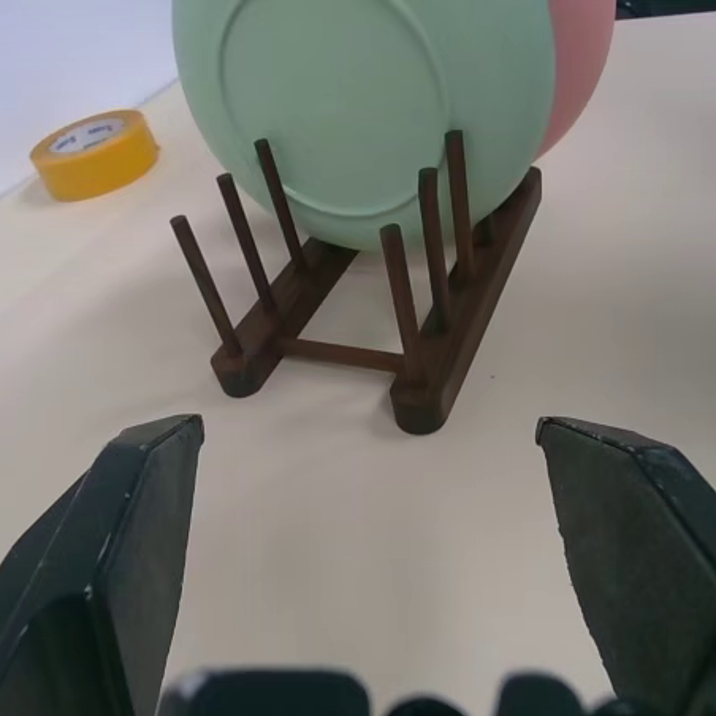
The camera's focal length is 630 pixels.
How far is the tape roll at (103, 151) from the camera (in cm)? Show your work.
True size ≈ 10.3 cm
Edges: (42, 179), (151, 131)
Apparent size = √((151 - 42)² + (179 - 131)²) = 119 px
Depth = focal length × true size / apparent size = 630 × 10.3 / 119 = 54.5 cm
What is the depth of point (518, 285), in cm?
31.8
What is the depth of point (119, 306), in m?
0.392
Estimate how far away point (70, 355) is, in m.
0.364
